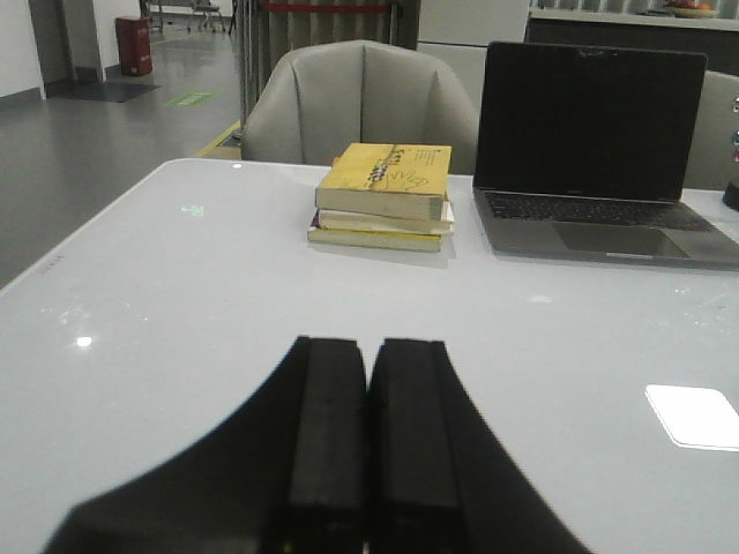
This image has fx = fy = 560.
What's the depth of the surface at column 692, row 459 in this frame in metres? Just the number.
0.376

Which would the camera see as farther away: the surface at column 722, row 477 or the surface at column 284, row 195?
surface at column 284, row 195

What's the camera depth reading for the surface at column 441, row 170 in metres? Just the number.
0.708

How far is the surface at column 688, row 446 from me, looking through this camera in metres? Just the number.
0.387

